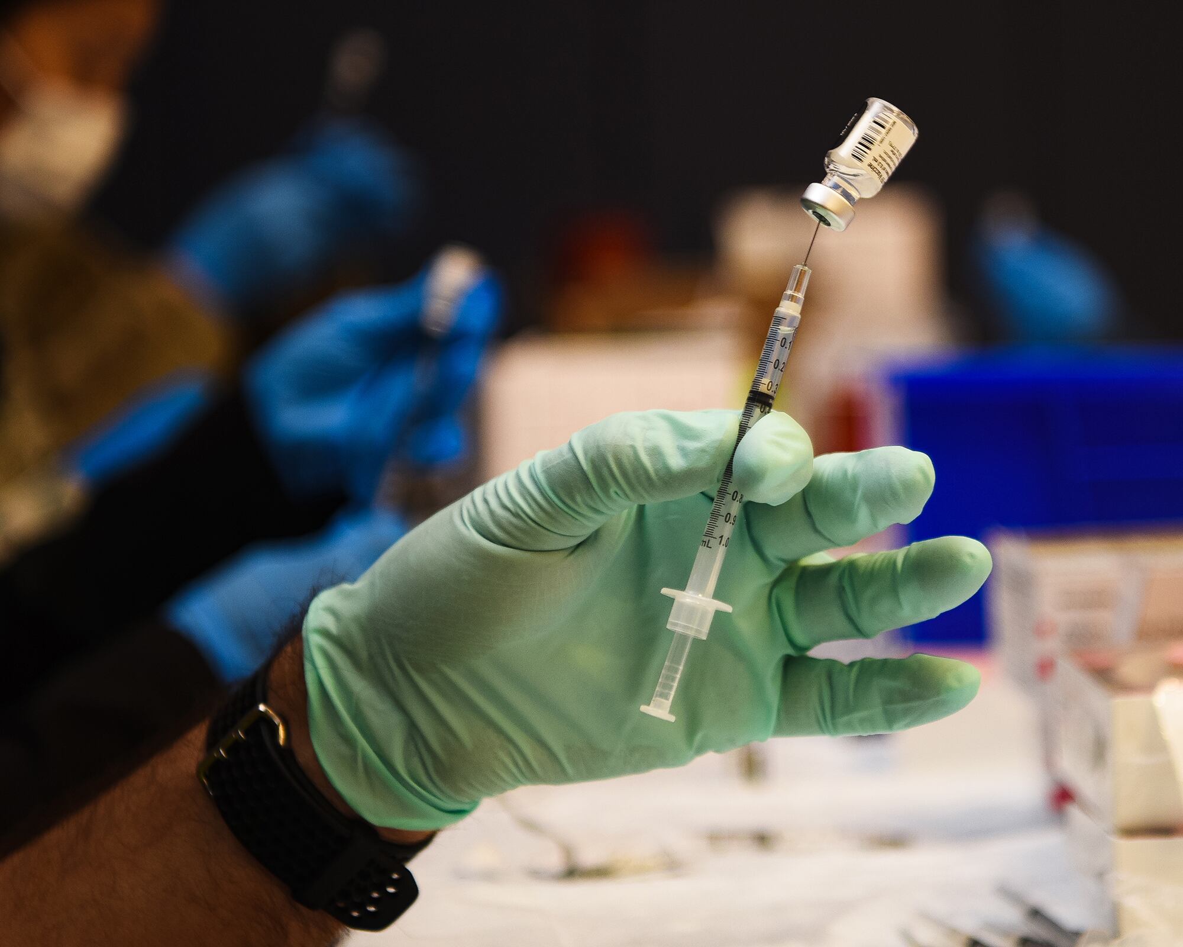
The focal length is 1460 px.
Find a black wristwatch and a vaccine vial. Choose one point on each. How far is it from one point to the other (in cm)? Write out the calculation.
Black wristwatch: pixel (299, 819), depth ≈ 37.9 cm
Vaccine vial: pixel (860, 162), depth ≈ 36.6 cm
Gap in the image plane ≈ 22.1 cm
Depth gap = 37.9 − 36.6 = 1.3 cm
Straight-line distance = √(gap in the image plane² + depth gap²) = √(22.1² + 1.3²) = 22.1 cm
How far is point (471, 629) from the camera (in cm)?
36.6
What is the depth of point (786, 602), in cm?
37.6
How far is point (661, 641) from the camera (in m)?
0.376
